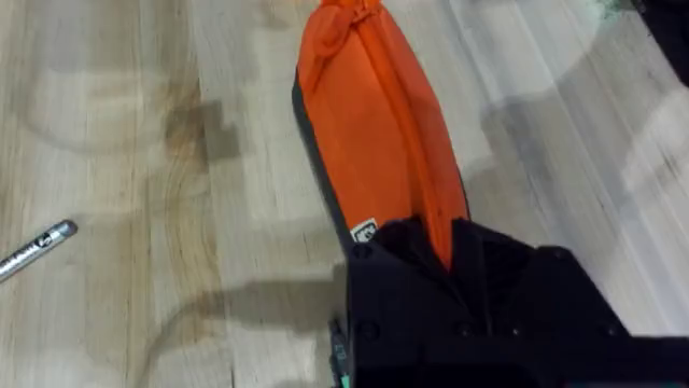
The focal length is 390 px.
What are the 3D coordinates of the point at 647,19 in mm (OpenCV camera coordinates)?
(261, -152, 335)

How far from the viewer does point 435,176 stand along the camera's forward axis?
0.20m

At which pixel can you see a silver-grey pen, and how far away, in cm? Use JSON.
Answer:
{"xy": [39, 248], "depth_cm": 27.0}

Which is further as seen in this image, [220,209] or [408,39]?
[408,39]

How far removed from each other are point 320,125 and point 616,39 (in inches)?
10.80

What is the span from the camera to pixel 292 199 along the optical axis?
28.6cm

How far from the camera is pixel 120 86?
32.3 cm

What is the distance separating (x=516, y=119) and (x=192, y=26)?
28.4cm

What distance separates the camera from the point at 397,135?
0.678 feet

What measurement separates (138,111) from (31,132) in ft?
0.28

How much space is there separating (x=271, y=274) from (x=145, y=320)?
0.09m

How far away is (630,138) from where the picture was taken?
298 mm

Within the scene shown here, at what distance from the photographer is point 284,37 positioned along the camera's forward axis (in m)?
0.34

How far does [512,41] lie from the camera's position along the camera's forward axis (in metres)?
0.33

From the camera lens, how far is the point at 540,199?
11.14 inches

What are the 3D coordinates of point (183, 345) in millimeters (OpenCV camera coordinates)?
(-102, 95, 254)

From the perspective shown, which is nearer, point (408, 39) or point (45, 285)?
point (45, 285)

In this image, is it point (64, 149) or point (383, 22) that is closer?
point (383, 22)
